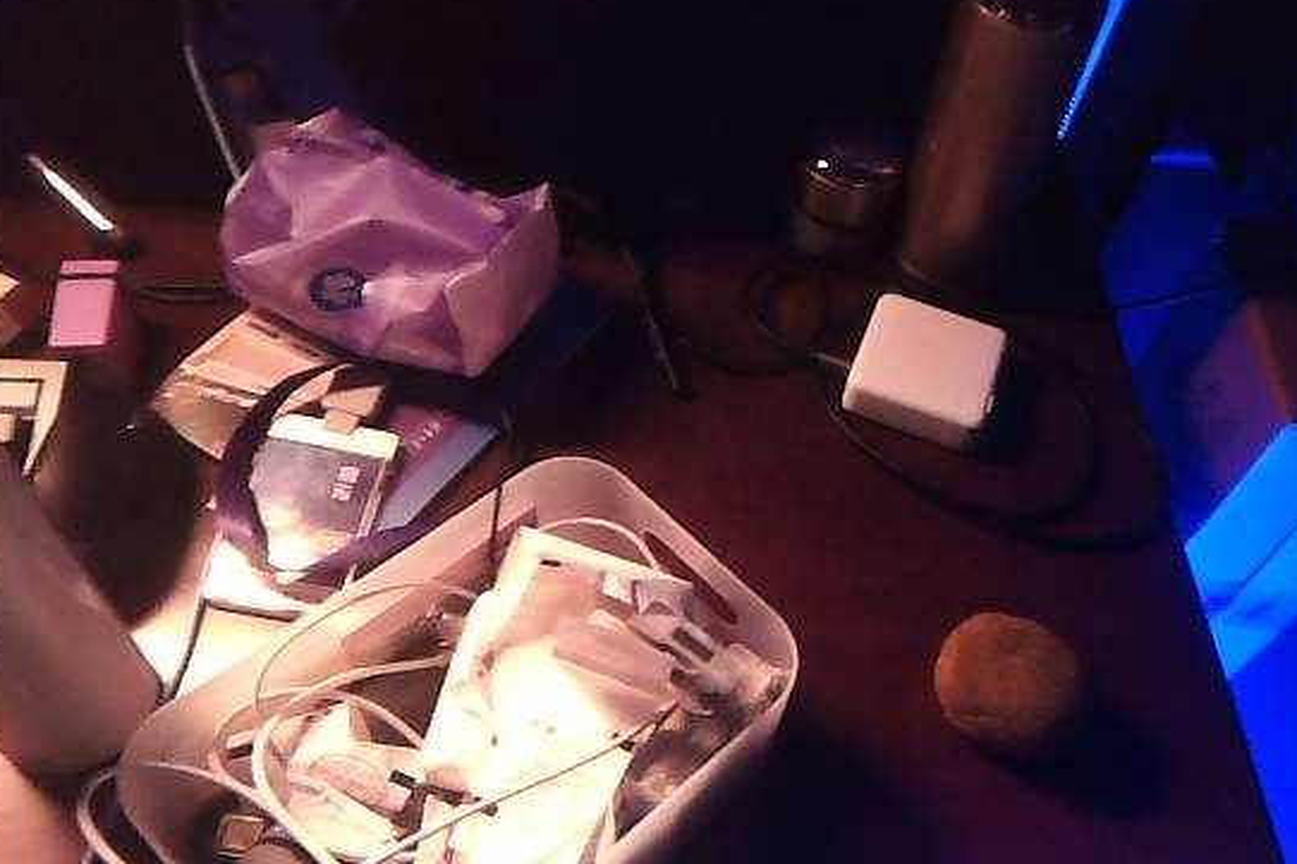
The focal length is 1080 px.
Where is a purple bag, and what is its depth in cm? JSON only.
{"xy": [417, 269], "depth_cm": 52.5}
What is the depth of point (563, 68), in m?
0.740
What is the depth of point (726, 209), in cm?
68.9
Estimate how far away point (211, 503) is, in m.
0.529
